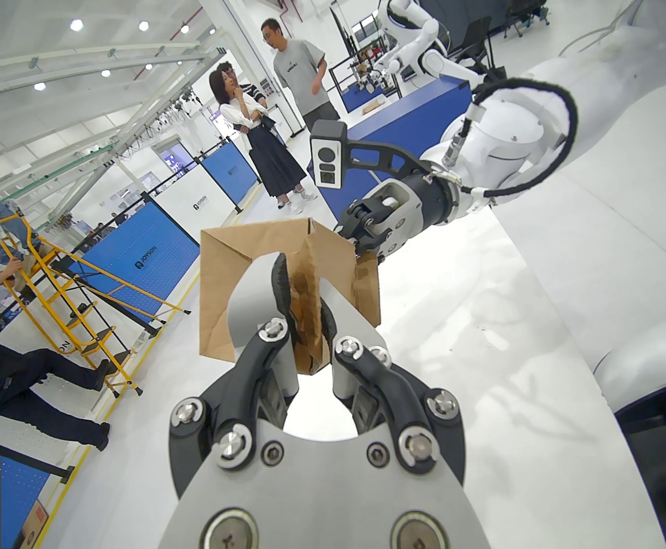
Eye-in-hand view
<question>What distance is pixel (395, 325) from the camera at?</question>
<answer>43.4 centimetres.</answer>
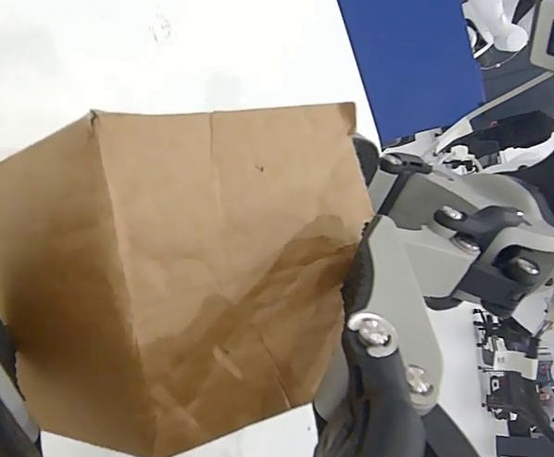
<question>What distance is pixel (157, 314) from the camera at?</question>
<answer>9.2 centimetres.</answer>
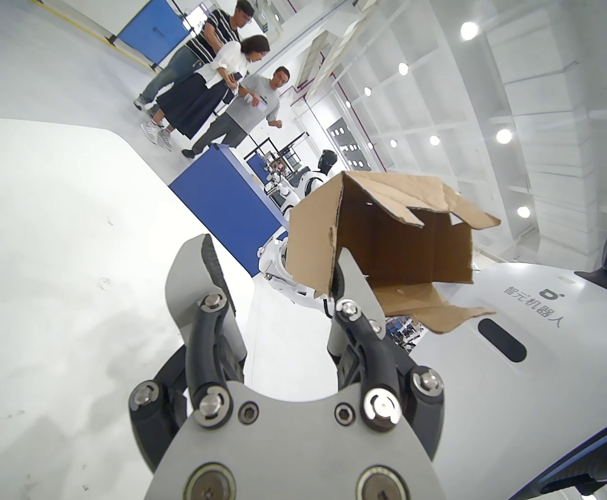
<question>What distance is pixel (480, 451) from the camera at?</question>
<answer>23.7 centimetres.</answer>
